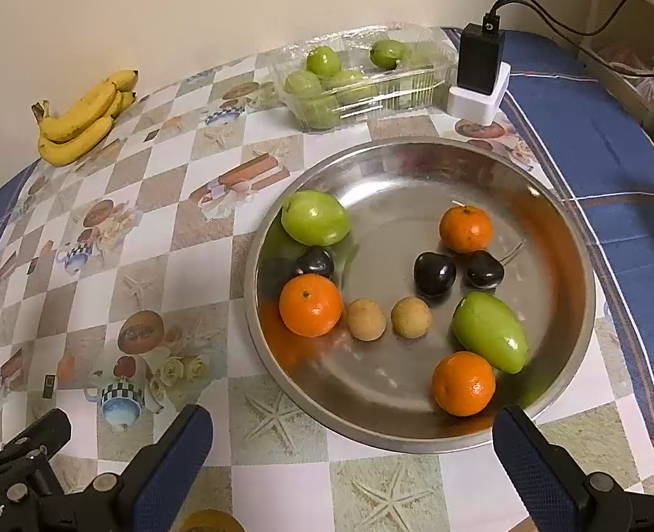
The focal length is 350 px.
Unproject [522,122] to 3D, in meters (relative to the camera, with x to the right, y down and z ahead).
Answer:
(0.203, -0.160, 0.312)

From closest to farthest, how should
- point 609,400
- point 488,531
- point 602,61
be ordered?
point 488,531 → point 609,400 → point 602,61

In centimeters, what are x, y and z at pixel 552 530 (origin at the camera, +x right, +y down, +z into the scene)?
(5.4, 6.1, 5.3)

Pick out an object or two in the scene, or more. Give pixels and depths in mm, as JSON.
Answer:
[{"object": "steel tray", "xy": [570, 237], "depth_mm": 201}]

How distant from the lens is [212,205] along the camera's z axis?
0.319 metres

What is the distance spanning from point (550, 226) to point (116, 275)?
382mm

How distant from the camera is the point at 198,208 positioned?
1.054 ft

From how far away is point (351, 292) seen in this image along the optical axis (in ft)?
0.805

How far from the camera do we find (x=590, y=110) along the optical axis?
0.312m

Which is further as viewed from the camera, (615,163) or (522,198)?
(615,163)

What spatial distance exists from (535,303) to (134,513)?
9.67 inches

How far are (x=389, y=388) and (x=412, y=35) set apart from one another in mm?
422

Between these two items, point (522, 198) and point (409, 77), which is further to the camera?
point (409, 77)

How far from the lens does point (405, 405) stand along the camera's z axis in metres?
0.196

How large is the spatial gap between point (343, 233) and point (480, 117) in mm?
200

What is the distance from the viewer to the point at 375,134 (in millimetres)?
329

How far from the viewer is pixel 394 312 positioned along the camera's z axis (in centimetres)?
21.3

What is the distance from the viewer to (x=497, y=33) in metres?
0.245
